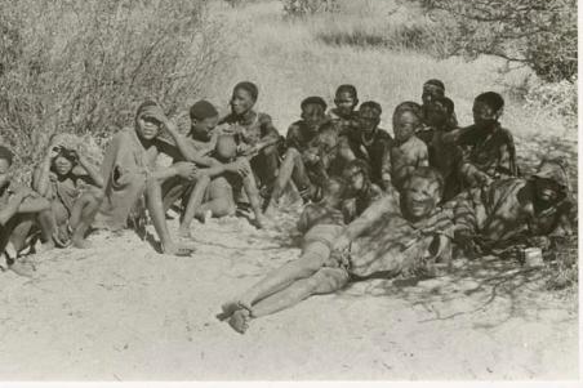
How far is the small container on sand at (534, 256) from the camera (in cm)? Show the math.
Edge pixels: (523, 257), (543, 257)
Physical span ≈ 11.9 cm
Apparent span = 543 - 523 = 20 px
Focal length ≈ 770 px
Depth = focal length · physical span / apparent span = 770 · 11.9 / 20 = 458.1 cm
